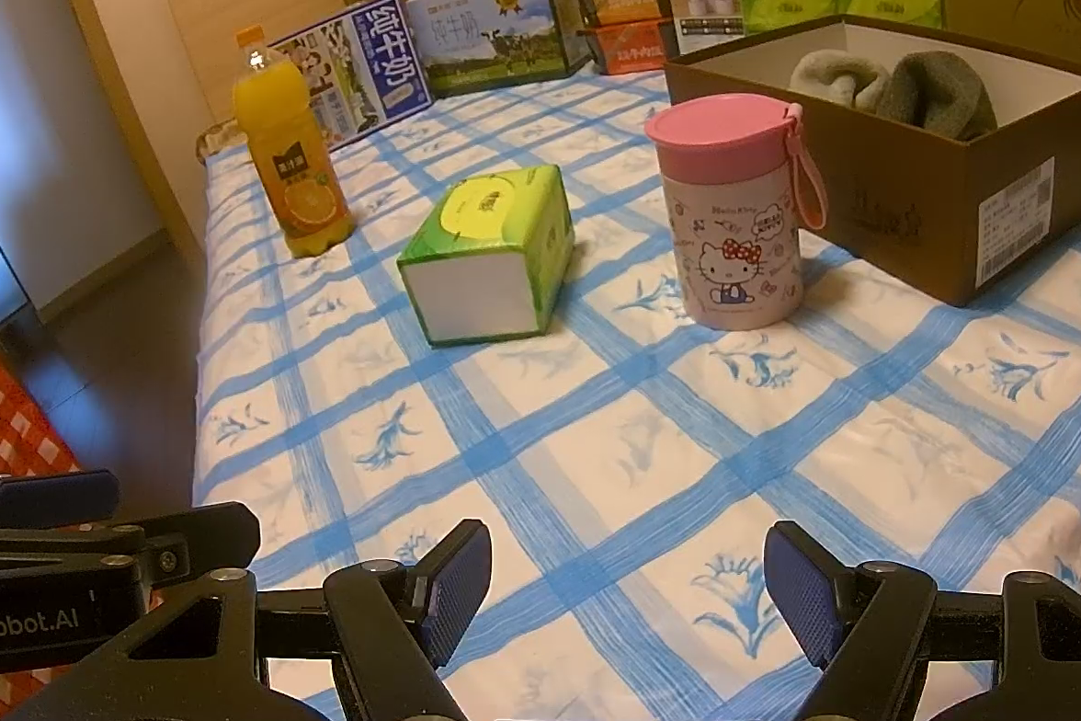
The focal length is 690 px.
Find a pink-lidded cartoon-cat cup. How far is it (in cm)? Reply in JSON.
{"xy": [739, 175], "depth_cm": 39.5}
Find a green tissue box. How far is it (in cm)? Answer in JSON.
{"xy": [483, 267], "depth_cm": 47.0}
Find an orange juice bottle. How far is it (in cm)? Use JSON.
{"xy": [269, 92], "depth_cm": 63.7}
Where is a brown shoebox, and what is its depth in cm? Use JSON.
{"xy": [943, 212], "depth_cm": 39.7}
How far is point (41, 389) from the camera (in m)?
2.007
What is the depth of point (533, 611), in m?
0.322
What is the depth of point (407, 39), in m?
1.080
